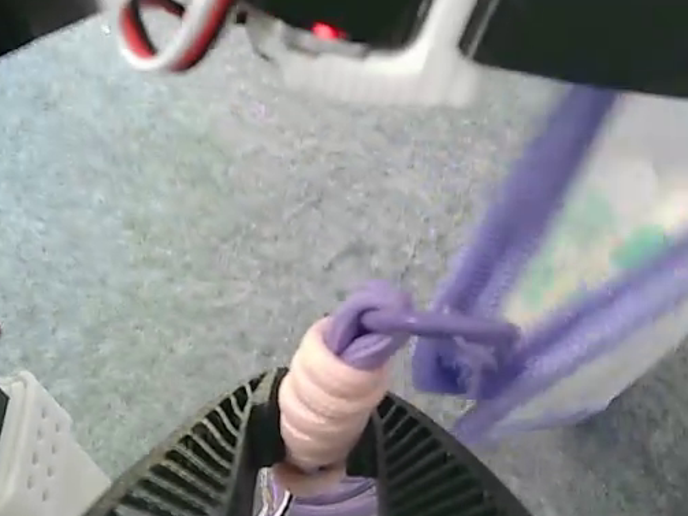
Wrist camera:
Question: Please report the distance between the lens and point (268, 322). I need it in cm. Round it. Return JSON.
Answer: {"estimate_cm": 34}

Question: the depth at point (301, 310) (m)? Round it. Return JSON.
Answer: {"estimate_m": 0.35}

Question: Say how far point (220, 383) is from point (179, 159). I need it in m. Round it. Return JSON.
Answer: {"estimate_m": 0.21}

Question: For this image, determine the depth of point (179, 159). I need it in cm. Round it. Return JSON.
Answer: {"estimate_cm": 46}

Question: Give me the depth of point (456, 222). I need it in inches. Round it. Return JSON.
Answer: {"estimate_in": 15}

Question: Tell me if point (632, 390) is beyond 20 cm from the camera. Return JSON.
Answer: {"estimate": true}

